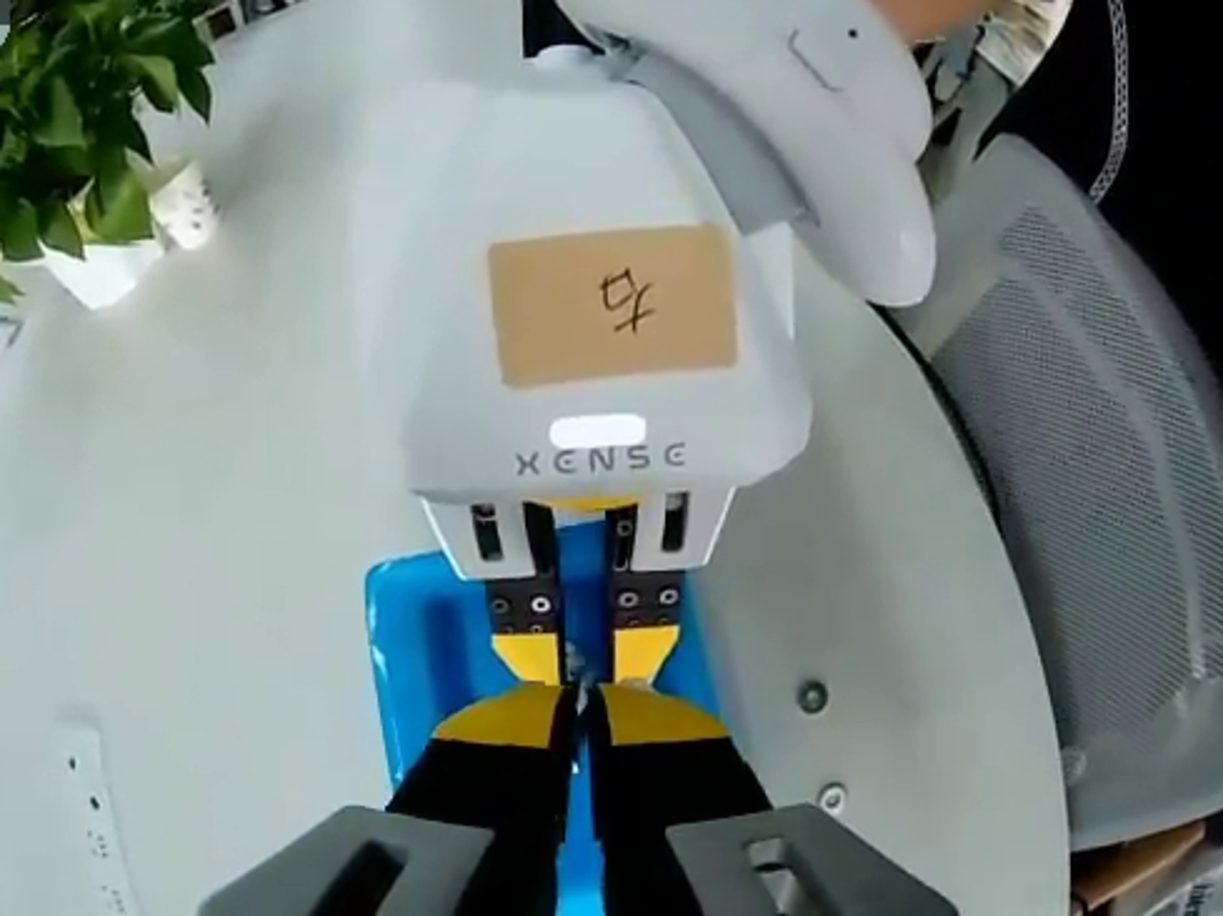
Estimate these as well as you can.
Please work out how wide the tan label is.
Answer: 1.4 centimetres
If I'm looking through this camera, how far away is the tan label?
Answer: 5.1 centimetres
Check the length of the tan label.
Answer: 2.5 centimetres
